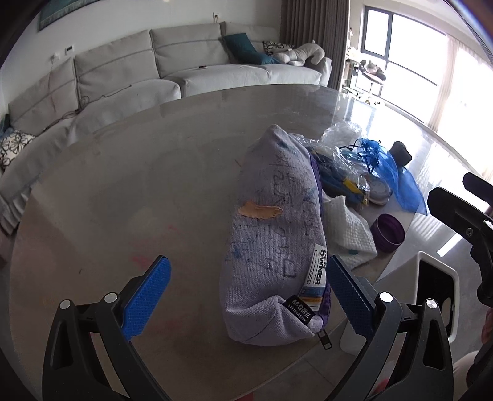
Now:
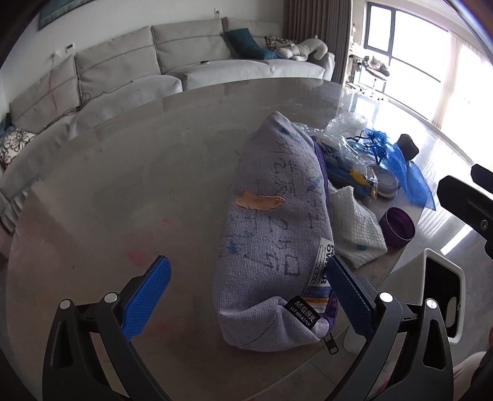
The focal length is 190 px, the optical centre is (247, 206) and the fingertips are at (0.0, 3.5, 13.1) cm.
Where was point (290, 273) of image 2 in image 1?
[288, 275]
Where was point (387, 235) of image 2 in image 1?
[377, 240]
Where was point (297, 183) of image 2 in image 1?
[294, 194]
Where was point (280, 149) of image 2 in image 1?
[279, 162]
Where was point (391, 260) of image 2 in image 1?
[382, 264]
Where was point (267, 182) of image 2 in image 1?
[267, 193]
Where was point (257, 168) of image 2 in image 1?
[257, 180]
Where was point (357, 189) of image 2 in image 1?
[350, 197]
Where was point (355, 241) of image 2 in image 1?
[346, 246]
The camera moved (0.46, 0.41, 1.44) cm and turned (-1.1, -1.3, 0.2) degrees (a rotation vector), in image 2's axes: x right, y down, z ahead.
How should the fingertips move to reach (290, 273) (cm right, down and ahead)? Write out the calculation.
Match in image 1: (288, 275)
Lens distortion: small
Corrected for the turn = (288, 275) rotated by (1.1, 1.3, -0.2) degrees = (292, 271)
Parallax in x = 292 - 290 = 2 px, too small to triangulate
Estimated depth: about 10.5 cm
Right of the camera: about 2.5 cm
Down from the camera: about 3.9 cm
From the fingertips = (right, down, depth) - fingertips = (2.5, 3.9, 10.5) - (0.0, 3.5, 13.1) = (2.5, 0.4, -2.6) cm
Would closing now pinch that exact spot? maybe
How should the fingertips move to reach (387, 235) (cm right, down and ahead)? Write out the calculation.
Match in image 1: (377, 240)
Lens distortion: too large to triangulate
Estimated depth: about 16.0 cm
Right of the camera: about 14.8 cm
Down from the camera: about 3.1 cm
From the fingertips = (right, down, depth) - fingertips = (14.8, 3.1, 16.0) - (0.0, 3.5, 13.1) = (14.8, -0.4, 2.9) cm
Would closing now pinch that exact spot? no
